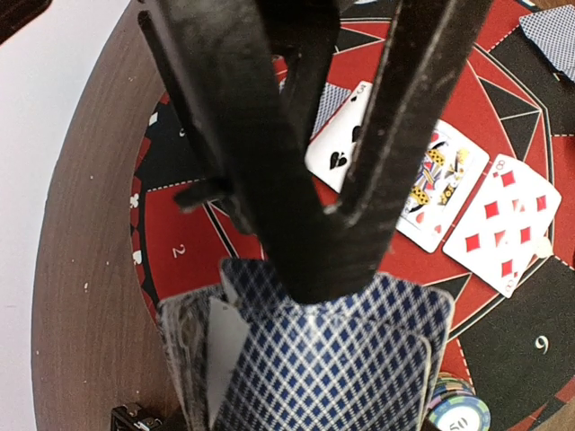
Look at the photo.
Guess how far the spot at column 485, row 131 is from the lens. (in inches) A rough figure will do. 7 in, roughly.
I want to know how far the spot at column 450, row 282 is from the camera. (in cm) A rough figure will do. Somewhere near 18 cm.
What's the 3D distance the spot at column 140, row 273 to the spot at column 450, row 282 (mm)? Somewhere around 269 mm.
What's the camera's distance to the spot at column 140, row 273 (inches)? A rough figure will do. The camera is 10 in from the spot at column 140, row 273.
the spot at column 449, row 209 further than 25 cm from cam No.
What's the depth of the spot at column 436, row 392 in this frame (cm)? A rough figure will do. The spot at column 436, row 392 sits about 15 cm away.
